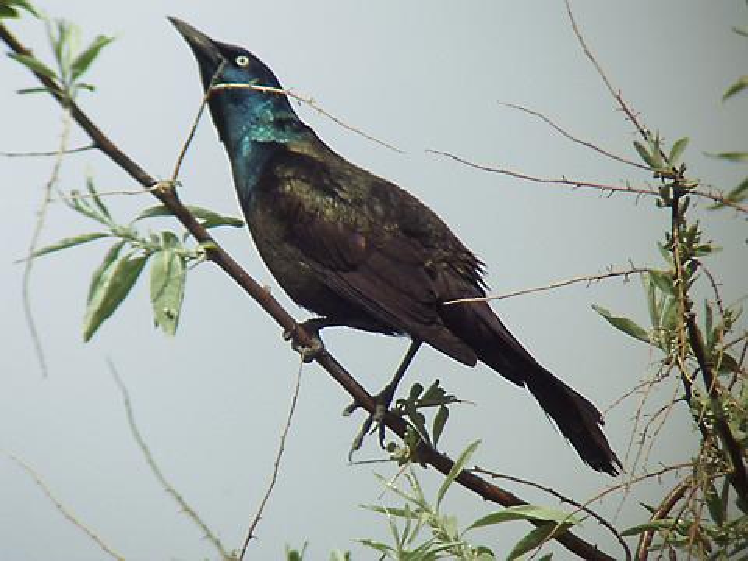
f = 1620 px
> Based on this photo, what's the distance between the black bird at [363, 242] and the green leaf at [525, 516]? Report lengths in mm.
approximately 207 mm
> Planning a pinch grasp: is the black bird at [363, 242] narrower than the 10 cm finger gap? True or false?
true
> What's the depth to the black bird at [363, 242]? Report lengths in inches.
approximately 32.2 in
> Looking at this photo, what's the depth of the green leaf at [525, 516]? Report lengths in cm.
approximately 66.1 cm
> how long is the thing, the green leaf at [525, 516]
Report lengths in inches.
approximately 1.8 in
